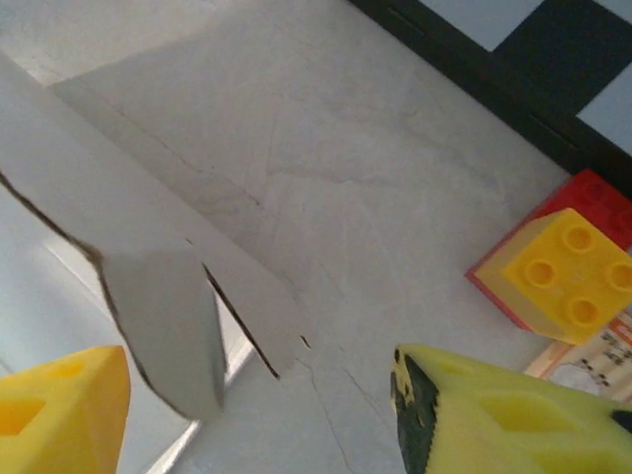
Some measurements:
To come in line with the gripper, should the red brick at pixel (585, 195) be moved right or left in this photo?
Left.
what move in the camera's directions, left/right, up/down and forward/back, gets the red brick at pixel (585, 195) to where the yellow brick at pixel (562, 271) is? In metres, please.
0.033 meters left; 0.024 meters down; 0.035 meters back.
